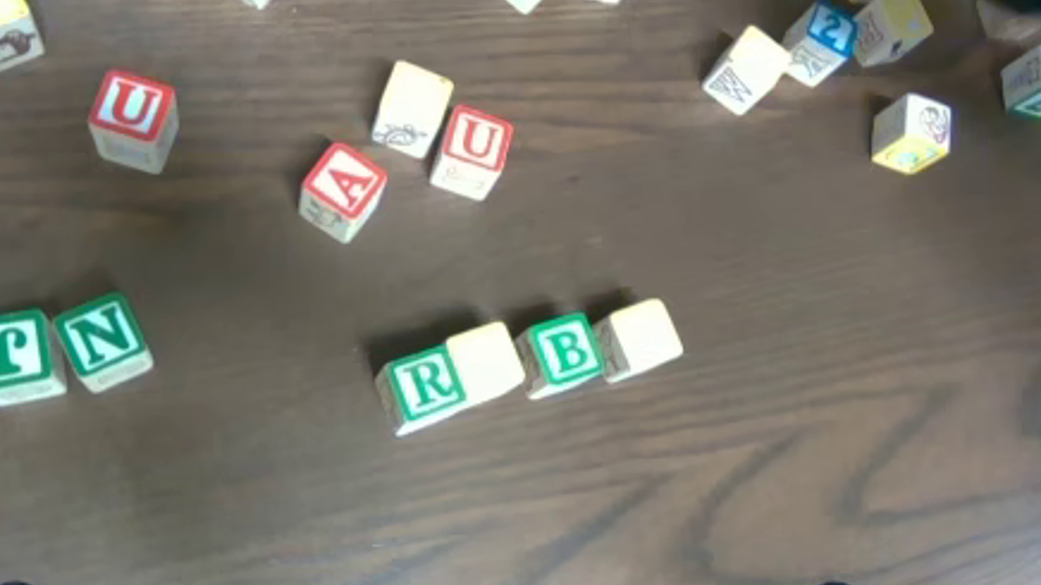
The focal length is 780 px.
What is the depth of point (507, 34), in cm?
43.3
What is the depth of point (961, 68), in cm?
50.4
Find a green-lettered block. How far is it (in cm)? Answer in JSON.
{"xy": [111, 356], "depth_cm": 31.5}
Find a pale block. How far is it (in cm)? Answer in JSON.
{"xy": [636, 333], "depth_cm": 36.8}
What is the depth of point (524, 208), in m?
0.41
